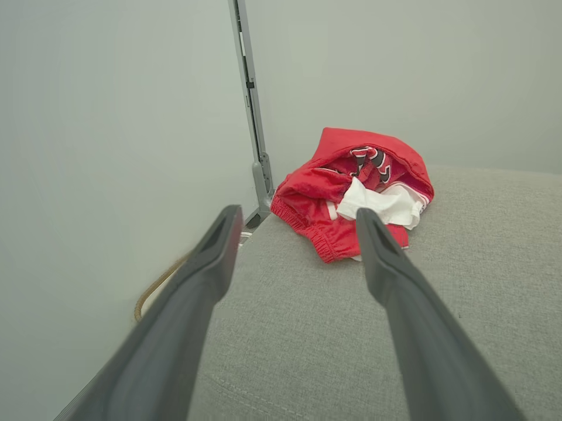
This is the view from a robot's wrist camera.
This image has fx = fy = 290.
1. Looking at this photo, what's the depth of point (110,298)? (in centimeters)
About 55.7 centimeters from the camera.
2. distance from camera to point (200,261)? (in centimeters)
Roughly 8.0 centimeters from the viewpoint.
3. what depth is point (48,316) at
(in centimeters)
I'd say 46.3 centimeters.
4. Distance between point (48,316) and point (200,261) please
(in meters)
The distance is about 0.545 meters.
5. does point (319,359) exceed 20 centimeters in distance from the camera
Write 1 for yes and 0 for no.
1
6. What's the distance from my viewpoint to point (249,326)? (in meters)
Looks like 0.284 meters.
